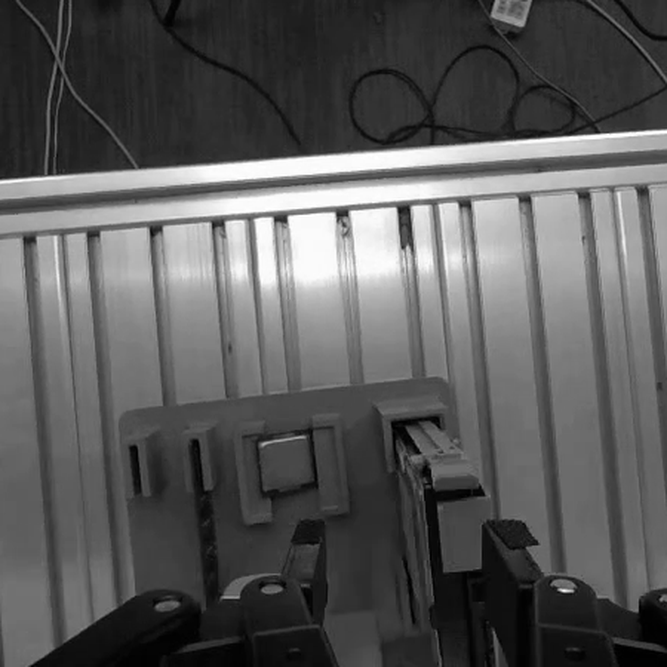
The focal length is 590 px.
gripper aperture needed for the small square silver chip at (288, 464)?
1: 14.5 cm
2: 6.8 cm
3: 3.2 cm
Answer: 3
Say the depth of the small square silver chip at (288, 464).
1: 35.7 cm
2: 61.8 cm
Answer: 1
